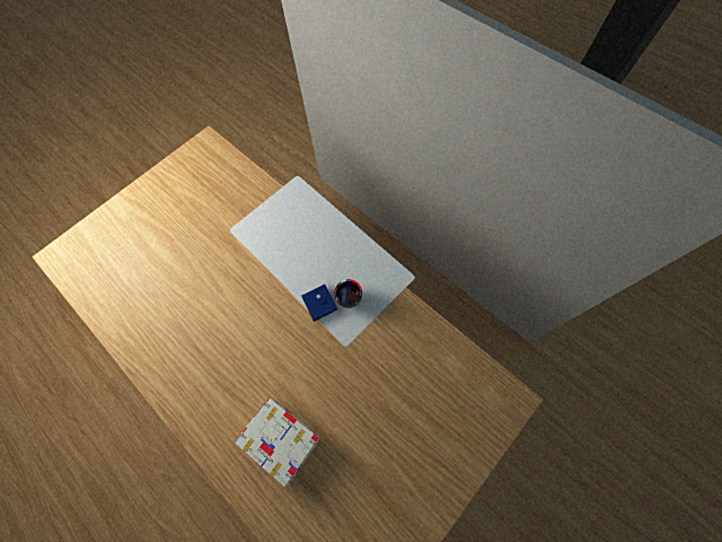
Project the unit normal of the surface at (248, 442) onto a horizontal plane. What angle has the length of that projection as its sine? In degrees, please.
0
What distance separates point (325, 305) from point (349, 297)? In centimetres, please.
6
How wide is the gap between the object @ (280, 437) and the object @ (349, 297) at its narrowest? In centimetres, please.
24
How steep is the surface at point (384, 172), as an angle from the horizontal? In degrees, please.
90
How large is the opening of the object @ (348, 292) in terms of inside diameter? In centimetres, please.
5
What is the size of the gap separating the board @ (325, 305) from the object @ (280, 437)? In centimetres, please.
18
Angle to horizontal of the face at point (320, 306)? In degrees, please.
3
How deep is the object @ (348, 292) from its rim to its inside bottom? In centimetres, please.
4
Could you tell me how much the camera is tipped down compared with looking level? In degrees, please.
67
